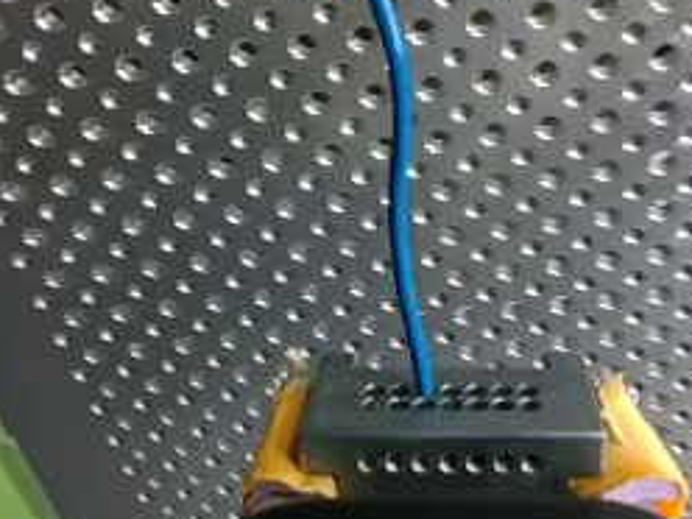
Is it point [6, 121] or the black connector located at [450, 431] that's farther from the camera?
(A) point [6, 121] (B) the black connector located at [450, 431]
(A) point [6, 121]
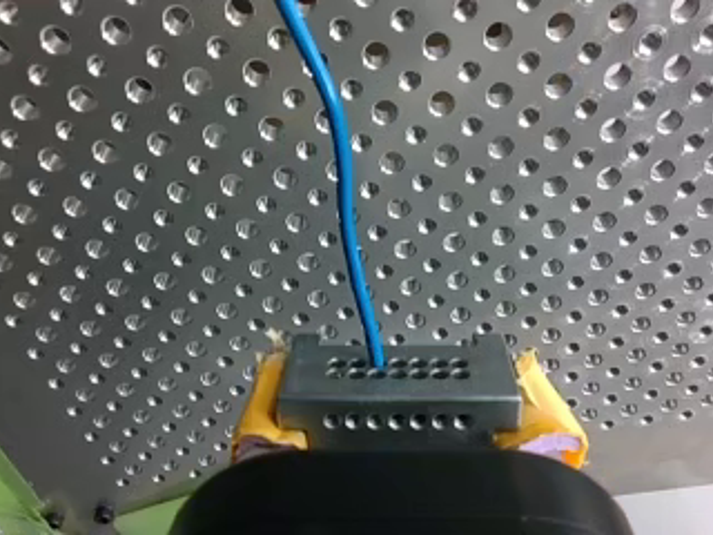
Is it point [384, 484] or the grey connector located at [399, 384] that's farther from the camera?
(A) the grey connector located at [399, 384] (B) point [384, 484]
(A) the grey connector located at [399, 384]
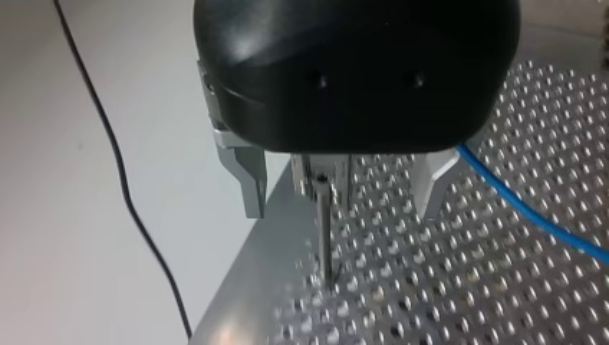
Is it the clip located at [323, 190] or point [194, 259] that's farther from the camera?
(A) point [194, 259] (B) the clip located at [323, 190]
(A) point [194, 259]
